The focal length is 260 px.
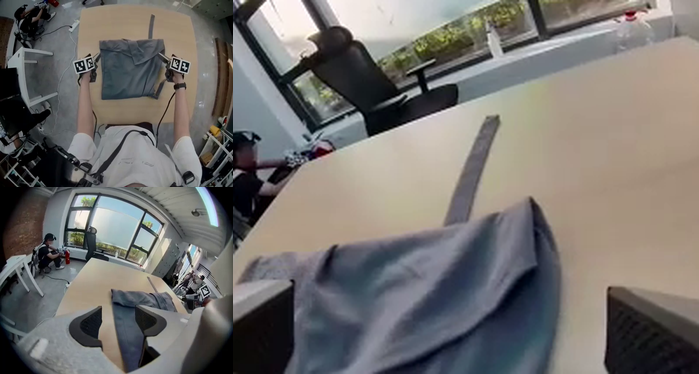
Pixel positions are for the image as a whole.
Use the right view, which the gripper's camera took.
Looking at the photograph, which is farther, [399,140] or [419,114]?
[419,114]

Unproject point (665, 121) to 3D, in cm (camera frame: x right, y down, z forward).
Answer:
(23.7, -7.3, 26.7)

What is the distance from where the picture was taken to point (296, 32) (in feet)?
6.307

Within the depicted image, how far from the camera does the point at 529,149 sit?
0.337 meters

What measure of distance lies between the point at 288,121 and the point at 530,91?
2776 millimetres

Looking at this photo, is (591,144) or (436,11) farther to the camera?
(436,11)

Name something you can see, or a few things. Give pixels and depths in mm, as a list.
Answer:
- cloth [408, 334]: 197 mm

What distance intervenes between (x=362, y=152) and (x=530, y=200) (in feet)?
1.436

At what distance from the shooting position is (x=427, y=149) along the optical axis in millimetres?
453

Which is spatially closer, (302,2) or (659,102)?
(659,102)

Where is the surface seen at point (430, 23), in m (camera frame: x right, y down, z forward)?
(-0.272, -1.319, 1.879)

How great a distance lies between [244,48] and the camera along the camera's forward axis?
1877mm

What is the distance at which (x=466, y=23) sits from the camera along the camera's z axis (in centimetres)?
186.3

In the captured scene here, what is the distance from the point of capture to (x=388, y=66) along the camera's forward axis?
2163 mm

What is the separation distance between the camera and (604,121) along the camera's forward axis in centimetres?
31.4

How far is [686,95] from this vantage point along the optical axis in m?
0.280

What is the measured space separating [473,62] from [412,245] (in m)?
2.059

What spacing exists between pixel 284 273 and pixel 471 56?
82.92 inches
